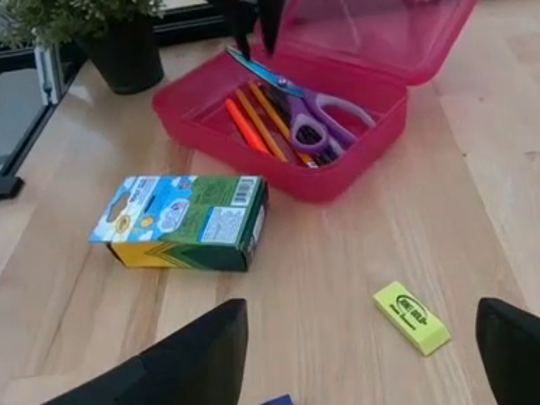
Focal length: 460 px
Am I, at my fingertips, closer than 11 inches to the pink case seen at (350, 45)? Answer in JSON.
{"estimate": false}
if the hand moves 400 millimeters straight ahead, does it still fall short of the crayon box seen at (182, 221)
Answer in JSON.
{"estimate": false}
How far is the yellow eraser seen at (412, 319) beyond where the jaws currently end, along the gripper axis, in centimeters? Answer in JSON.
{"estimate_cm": 14.0}
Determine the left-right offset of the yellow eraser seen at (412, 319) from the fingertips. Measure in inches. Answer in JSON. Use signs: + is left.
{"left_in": -1.8}
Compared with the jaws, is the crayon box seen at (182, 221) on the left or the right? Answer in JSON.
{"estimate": "left"}
